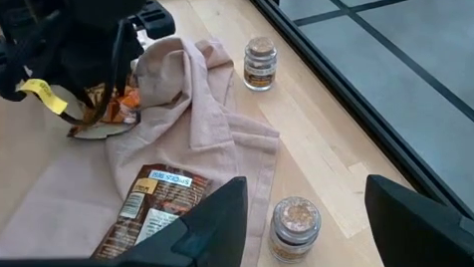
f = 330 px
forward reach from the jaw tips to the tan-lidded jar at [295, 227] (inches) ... 5
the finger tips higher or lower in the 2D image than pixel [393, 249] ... higher
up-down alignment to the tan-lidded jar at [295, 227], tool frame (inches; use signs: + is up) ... -4
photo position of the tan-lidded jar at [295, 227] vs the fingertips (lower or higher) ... lower
